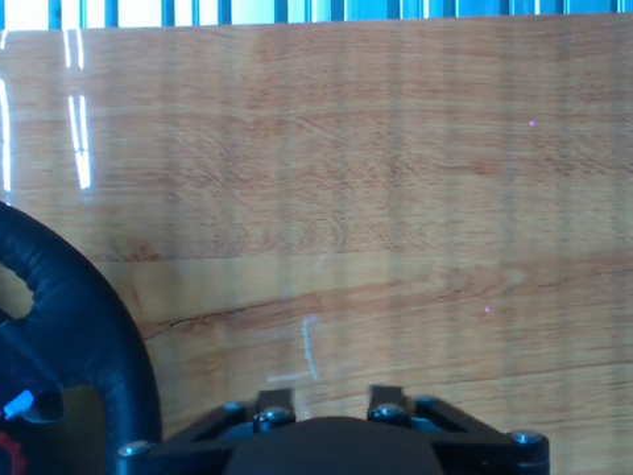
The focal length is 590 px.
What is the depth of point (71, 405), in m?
0.334
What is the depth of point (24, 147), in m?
0.420
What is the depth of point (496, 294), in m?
0.424
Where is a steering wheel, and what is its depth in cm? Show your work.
Location: (75, 337)
Edges: (0, 356), (79, 253)
Span in the image = √((79 − 0)² + (356 − 253)²) = 130 px
Physical span ≈ 6.7 cm
Depth = focal length × physical span / span in the image = 590 × 6.7 / 130 = 30.4 cm
